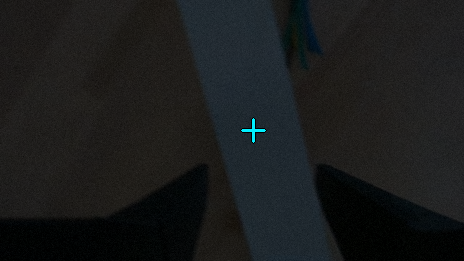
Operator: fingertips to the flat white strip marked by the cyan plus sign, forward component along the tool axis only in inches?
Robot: 1.6 in
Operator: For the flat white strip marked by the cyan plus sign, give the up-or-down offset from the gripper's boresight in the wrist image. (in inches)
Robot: 0.3 in up
